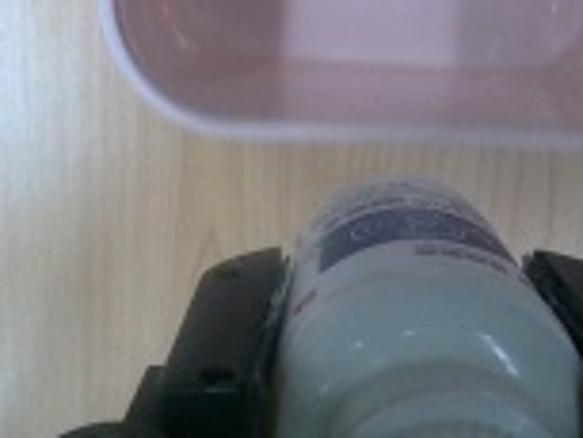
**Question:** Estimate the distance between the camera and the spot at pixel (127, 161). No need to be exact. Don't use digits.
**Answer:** Two hundred ninety-three millimetres

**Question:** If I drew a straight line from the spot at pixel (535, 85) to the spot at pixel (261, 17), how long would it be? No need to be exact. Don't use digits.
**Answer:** Ninety-eight millimetres

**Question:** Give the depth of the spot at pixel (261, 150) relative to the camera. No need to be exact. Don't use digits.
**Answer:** Two hundred ninety-five millimetres

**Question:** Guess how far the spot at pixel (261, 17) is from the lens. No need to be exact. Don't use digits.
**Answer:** Two hundred eighty-two millimetres

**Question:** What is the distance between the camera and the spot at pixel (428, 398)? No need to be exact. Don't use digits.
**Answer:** Seventy millimetres

